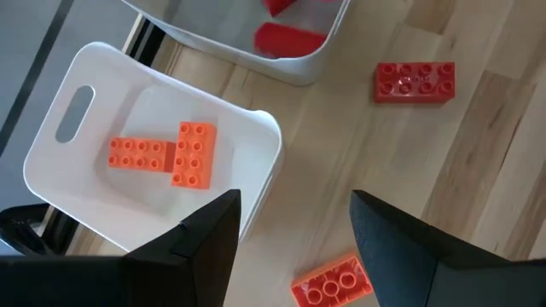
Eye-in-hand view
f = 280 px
Suppose the robot is aiming for the orange block at (194, 154) but is positioned above the red block at (410, 82) by mistake. To fix this, should it move left or right? Answer in JSON.
Answer:
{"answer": "left"}
Which direction, left or right, in the image should the orange block at (194, 154) be carried to place it onto the red block at (410, 82)? Answer in JSON.
Answer:
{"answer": "right"}
Would tapping the white bin at (124, 201) from the left move it closer to the middle of the image? Answer in JSON.
Answer:
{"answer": "yes"}
Scrolling through this picture from its upper end, which of the orange block at (194, 154) or the orange-red block at (336, 284) do you come across first? Answer in JSON.
Answer:
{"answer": "the orange block"}
If the goal is to get the white bin at (124, 201) farther from the photo's vertical midline, should I tap its left or right side? Answer in JSON.
Answer:
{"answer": "right"}
